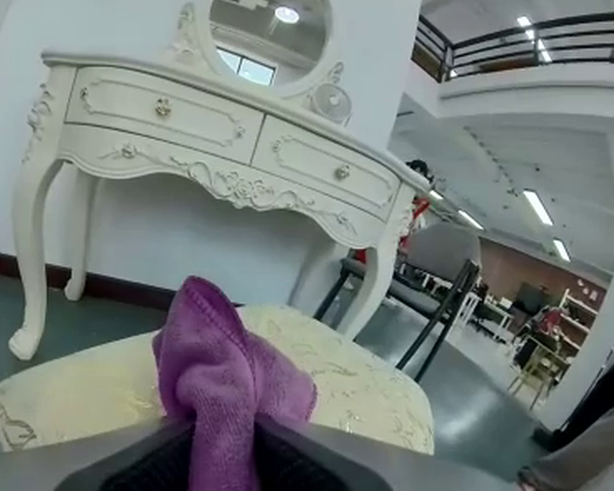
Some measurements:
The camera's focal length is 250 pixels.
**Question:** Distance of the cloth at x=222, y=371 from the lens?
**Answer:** The camera depth at the cloth at x=222, y=371 is 95 mm.

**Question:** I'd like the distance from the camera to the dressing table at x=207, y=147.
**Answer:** The distance between the lens and the dressing table at x=207, y=147 is 488 mm.

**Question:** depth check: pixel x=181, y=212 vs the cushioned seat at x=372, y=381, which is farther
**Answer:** As for pixel x=181, y=212 and the cushioned seat at x=372, y=381, the farther away is pixel x=181, y=212.

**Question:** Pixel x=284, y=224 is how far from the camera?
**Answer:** The camera sees pixel x=284, y=224 at a depth of 1075 mm.

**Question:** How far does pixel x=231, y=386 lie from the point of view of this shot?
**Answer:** From where the picture was taken, pixel x=231, y=386 is about 90 mm away.

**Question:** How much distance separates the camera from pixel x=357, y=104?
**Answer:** The depth of pixel x=357, y=104 is 1054 mm.

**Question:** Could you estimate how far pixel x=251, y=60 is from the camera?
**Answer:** The camera depth at pixel x=251, y=60 is 870 mm.

